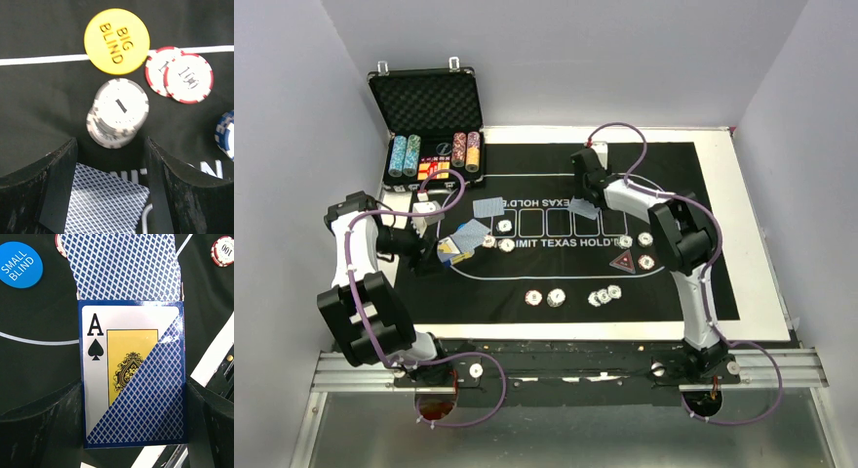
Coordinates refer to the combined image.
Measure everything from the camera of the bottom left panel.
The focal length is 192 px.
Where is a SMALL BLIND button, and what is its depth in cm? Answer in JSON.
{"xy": [17, 264], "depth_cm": 21.5}
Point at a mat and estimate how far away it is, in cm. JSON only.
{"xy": [27, 365], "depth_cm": 23.4}
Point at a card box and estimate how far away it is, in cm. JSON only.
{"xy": [134, 356], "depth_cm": 11.5}
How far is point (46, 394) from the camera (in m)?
0.244
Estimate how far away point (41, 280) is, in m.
0.228
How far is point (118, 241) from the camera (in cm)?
11.9
